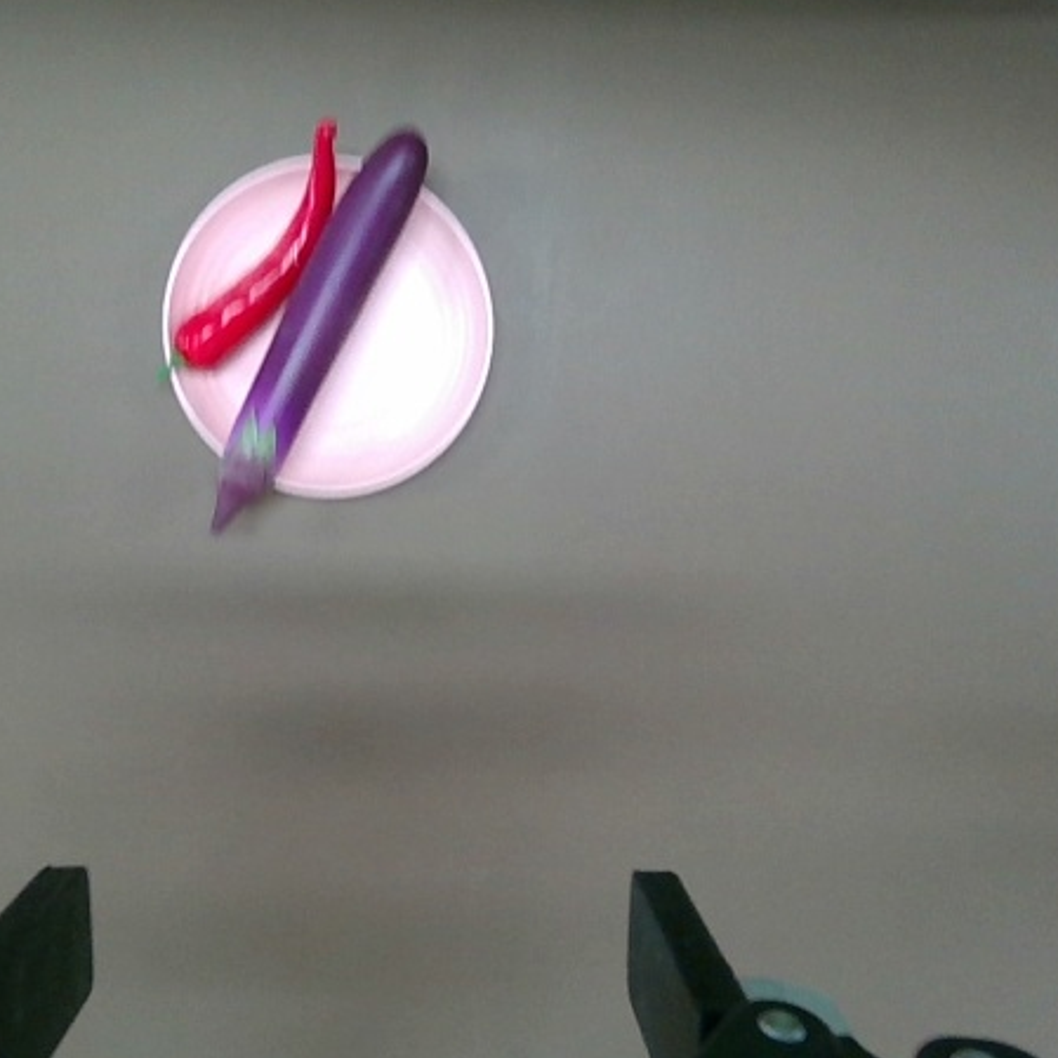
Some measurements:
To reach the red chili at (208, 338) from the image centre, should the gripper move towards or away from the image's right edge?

Away from

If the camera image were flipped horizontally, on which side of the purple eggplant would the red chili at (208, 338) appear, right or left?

Right

